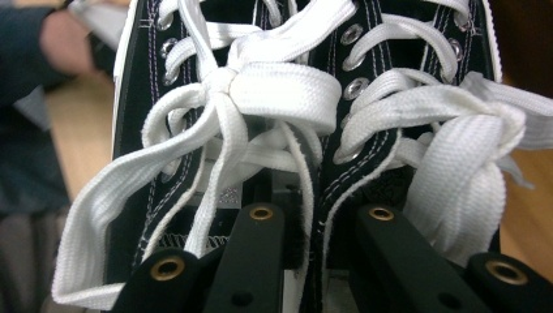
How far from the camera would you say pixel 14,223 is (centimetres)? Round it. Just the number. 35
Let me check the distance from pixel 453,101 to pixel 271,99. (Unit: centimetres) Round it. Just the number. 5
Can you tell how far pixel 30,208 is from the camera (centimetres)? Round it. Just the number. 36
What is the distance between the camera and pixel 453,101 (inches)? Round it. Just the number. 3
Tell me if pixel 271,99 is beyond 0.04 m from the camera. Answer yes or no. yes
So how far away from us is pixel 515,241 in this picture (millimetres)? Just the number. 338
